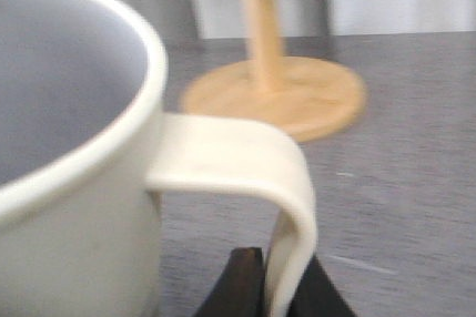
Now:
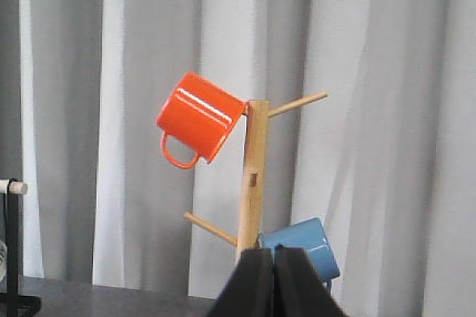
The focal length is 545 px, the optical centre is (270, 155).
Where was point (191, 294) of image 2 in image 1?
[207, 36]
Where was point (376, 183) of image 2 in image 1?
out of view
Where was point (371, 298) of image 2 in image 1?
[461, 6]
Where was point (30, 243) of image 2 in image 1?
out of view
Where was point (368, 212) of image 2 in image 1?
out of view
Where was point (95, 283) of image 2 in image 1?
hidden
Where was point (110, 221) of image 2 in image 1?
out of view
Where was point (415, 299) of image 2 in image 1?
out of view
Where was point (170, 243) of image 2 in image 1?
out of view
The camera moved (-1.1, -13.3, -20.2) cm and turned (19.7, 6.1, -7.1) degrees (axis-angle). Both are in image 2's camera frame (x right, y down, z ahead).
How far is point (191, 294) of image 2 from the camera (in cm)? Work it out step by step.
In image 1: (207, 36)
Lens distortion: small
Without the rotation = (207, 36) rotated by (-19.7, -6.1, 7.1) degrees = (152, 214)
Parallax in y = 214 - 294 = -80 px
Pixels from centre = 214 - 155 = 59 px
Depth = (focal length * move down - pixels from centre * move ahead) / parallax = (545 * (-13.3) - 59 * (-20.2)) / (-80) = (-7248.5 - (-1191.8)) / (-80) = -6056.7 / (-80) = 75.7 cm
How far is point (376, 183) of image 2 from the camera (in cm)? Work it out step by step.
In image 1: out of view, so can't triangulate
Depth by eye ≈ 70.5 cm
